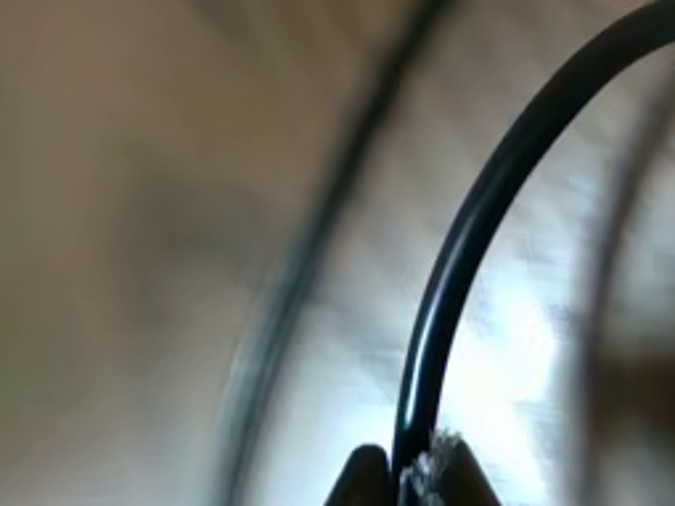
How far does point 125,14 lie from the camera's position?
141 millimetres

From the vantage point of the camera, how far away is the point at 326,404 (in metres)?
0.130

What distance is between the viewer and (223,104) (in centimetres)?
13.2

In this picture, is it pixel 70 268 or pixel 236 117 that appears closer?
pixel 236 117

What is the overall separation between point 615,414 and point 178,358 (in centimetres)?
7.3

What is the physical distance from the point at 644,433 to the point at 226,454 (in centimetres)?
6.9

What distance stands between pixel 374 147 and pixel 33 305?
81mm

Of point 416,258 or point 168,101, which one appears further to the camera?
point 168,101

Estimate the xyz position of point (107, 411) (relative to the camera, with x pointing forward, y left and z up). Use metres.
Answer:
(0.157, 0.041, -0.028)

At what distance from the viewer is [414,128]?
0.115 meters

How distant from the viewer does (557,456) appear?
110 millimetres

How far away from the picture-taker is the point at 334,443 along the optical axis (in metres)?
0.130

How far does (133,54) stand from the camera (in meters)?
0.141

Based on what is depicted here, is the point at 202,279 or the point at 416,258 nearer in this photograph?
the point at 416,258

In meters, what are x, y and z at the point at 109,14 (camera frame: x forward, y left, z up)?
(0.143, 0.037, 0.039)

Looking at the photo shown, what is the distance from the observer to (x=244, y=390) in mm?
138

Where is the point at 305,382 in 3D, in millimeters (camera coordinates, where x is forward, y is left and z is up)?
(131, 5, -19)

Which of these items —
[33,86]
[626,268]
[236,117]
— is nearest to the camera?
[626,268]

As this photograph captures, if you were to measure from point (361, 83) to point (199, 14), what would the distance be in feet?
0.103

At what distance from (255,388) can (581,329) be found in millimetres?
54

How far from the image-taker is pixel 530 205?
0.107 m

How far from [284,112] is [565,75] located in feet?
0.142

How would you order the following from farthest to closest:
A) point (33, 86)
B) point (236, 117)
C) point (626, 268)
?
point (33, 86) → point (236, 117) → point (626, 268)
